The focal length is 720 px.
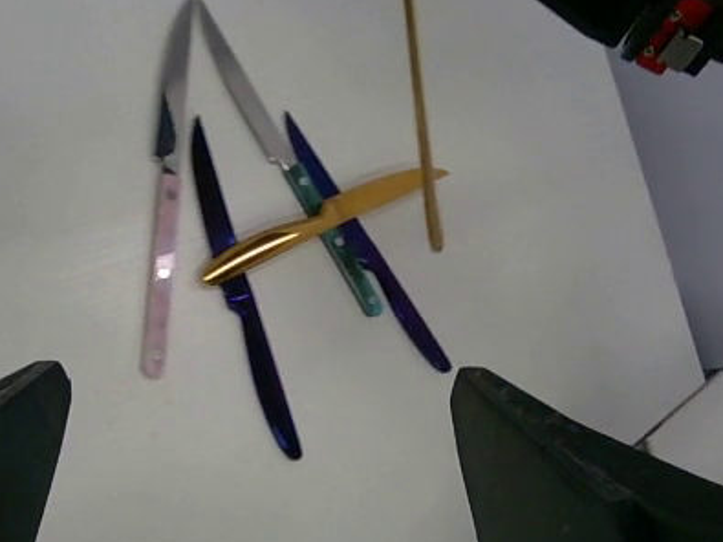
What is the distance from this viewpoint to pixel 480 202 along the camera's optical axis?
58.1cm

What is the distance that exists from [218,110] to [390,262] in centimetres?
15.9

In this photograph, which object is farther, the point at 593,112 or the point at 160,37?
the point at 593,112

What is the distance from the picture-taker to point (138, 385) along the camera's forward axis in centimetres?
37.1

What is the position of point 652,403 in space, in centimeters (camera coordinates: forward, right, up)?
(69.4, 27.1, -12.5)

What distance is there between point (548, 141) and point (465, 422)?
21.74 inches

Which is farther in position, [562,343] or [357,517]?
[562,343]

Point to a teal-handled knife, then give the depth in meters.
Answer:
[312,196], 0.463 meters

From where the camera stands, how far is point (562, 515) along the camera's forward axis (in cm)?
9.4

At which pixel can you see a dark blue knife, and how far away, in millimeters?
(253, 337), 420 millimeters

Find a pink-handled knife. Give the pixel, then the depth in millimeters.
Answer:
(160,244), 390 millimeters

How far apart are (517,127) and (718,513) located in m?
0.580

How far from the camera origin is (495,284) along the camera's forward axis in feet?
1.885

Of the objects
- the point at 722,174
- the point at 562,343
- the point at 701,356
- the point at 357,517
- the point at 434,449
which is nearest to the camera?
the point at 357,517

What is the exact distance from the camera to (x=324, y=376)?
453 millimetres

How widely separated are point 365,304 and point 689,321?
0.485 meters

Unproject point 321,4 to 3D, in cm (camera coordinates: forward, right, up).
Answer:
(50.4, -2.9, 18.5)

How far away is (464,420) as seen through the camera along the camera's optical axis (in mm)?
143

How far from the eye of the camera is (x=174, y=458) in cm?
37.7

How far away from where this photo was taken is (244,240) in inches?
16.89
